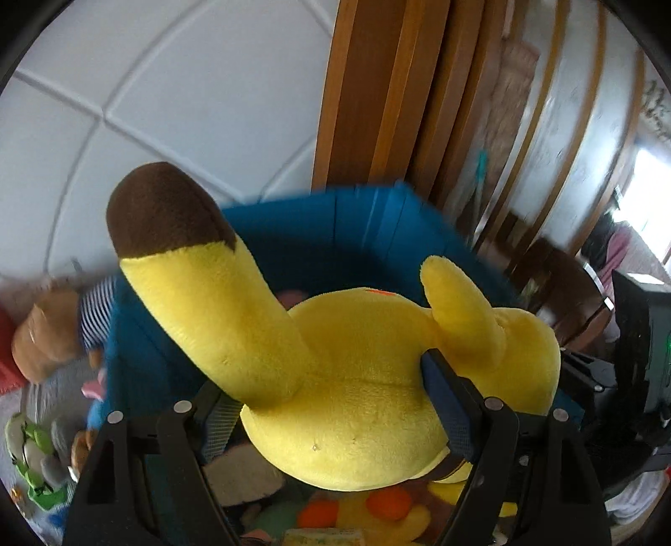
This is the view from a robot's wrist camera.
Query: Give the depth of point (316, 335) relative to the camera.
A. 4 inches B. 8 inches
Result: A.
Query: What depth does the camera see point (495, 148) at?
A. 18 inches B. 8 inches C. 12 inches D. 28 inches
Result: D.
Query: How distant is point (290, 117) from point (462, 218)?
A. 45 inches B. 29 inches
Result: B.
